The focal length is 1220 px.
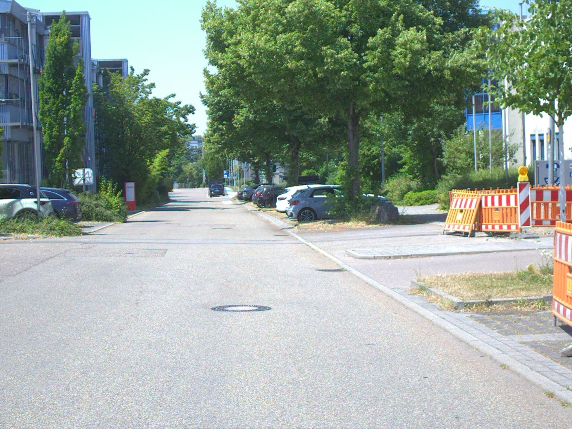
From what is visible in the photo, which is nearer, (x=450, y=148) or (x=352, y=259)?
(x=352, y=259)

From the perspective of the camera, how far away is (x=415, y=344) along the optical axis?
40.9 ft

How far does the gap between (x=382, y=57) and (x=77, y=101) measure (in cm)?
1850

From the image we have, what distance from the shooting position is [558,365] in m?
10.7

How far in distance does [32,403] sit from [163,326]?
206 inches

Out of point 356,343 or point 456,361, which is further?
point 356,343

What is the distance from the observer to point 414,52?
125 ft

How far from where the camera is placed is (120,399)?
947 centimetres

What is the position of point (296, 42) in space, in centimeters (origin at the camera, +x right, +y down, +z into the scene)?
(34, -550, 3936)

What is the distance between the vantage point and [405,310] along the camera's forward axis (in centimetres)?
1569

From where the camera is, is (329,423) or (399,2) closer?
(329,423)

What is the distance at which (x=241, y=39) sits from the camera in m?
42.0

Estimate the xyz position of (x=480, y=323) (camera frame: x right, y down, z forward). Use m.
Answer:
(2.22, 1.24, 14.01)

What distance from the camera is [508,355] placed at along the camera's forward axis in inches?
443

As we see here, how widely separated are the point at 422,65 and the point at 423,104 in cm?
427

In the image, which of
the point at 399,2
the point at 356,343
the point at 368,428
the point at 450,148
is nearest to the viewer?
the point at 368,428

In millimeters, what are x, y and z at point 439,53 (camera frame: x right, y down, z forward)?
(5057, -5268, 40330)

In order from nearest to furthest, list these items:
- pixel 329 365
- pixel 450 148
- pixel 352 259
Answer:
pixel 329 365, pixel 352 259, pixel 450 148

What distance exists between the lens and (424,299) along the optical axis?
16892mm

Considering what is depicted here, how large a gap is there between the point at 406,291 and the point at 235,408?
948 centimetres

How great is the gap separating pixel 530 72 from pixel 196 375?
27.4 feet

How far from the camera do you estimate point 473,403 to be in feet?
29.4

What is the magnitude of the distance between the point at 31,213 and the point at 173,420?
1282 inches
